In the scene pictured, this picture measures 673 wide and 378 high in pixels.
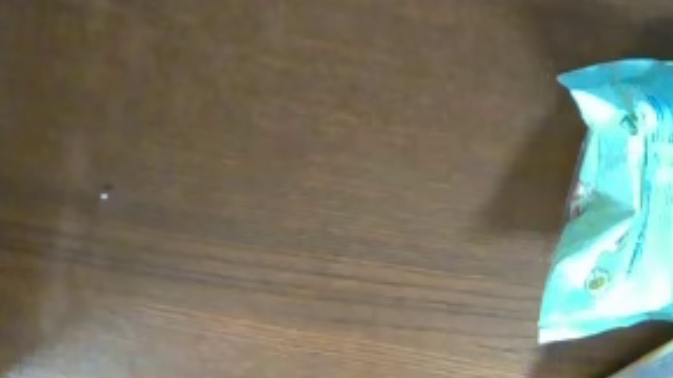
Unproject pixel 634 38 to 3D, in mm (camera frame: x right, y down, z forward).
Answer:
(133, -67, 322)

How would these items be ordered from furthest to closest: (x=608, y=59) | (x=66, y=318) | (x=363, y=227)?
1. (x=66, y=318)
2. (x=363, y=227)
3. (x=608, y=59)

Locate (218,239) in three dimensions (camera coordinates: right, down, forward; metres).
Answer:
(-0.052, 0.023, 0.361)

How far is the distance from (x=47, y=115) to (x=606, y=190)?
0.804 feet

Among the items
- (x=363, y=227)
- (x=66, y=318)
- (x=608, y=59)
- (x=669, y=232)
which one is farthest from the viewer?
(x=66, y=318)

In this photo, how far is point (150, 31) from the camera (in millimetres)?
344

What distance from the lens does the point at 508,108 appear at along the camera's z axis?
33.4 cm

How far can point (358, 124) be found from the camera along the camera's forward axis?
1.125ft

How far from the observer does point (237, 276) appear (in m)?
0.363

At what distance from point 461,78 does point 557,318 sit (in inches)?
4.45

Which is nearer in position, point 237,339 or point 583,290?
point 583,290

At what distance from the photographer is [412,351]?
1.191ft

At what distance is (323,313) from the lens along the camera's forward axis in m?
0.363

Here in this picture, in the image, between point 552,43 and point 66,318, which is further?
point 66,318

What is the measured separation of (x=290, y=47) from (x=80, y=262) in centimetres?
13.9

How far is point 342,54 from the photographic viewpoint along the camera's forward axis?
0.337 metres

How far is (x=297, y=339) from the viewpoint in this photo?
1.205 ft

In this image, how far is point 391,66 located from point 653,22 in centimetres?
11.9

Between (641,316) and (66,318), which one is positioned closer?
(641,316)

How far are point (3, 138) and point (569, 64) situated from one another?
25.4 cm

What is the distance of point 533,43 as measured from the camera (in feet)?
1.074

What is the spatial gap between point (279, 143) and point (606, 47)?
0.502 feet

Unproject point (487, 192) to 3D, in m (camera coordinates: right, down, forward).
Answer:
(0.070, 0.002, 0.343)
